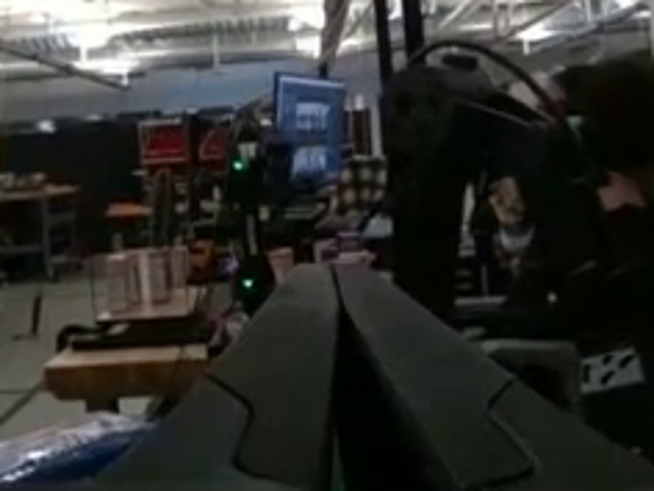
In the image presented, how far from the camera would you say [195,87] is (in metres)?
5.59

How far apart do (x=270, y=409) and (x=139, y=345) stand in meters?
1.85

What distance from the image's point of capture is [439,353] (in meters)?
0.08

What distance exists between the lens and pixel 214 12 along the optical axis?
5537 millimetres

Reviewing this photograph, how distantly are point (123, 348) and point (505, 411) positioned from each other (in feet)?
6.16

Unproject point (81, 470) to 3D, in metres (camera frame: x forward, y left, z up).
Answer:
(0.293, 0.080, -0.072)

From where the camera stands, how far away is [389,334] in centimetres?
8.6

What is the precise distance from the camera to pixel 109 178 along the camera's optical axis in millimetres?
5610

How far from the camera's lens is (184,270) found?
227.4cm

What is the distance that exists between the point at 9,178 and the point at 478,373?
5.87 m

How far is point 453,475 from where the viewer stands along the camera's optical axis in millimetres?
64

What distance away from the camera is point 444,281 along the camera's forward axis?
0.67 metres

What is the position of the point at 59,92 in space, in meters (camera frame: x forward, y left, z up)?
(5.614, 1.730, 0.980)

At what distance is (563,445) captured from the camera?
0.07 m

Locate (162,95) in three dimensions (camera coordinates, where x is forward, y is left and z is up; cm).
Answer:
(560.1, 105.7, 95.3)

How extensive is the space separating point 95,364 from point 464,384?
1.72 meters
